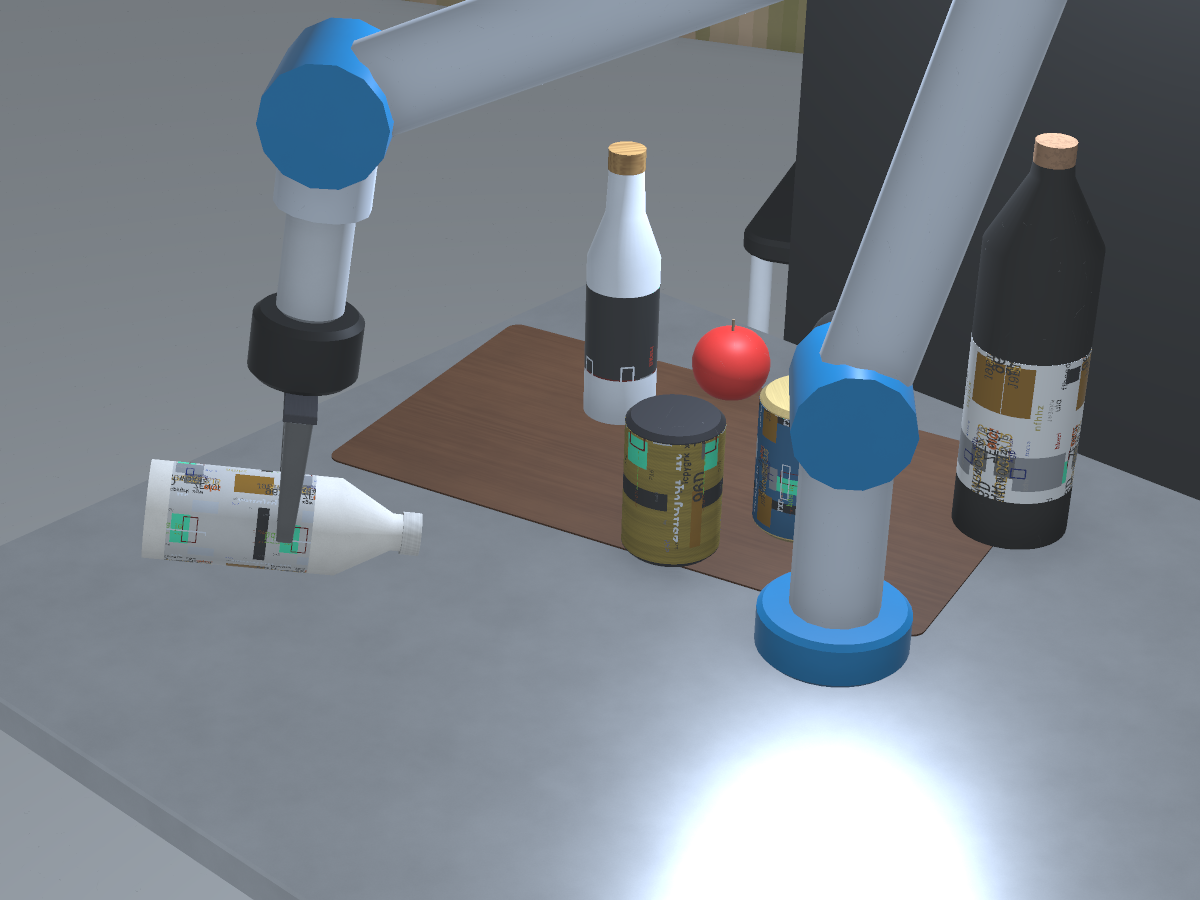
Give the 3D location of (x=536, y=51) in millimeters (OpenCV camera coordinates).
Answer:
(-39, -242, 1401)

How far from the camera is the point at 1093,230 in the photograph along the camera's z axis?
5.402ft

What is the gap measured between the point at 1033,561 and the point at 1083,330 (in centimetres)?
18.3

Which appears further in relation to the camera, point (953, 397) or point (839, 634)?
point (953, 397)

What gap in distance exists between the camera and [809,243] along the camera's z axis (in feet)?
7.846

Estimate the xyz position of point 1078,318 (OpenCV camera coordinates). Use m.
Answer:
(0.343, -0.094, 1.657)

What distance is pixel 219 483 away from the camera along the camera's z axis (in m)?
1.566

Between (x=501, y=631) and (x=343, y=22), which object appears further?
(x=501, y=631)

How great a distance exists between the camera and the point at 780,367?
6.581 ft

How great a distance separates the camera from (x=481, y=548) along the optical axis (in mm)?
1728

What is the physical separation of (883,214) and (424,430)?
22.02 inches

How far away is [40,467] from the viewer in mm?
3281

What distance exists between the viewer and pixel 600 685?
5.162ft

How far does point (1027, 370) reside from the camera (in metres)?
1.670

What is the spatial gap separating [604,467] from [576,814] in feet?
1.463

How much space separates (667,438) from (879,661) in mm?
225

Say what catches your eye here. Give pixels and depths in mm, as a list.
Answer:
- bottle (622, 294): 1845 mm

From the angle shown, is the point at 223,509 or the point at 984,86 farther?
the point at 223,509
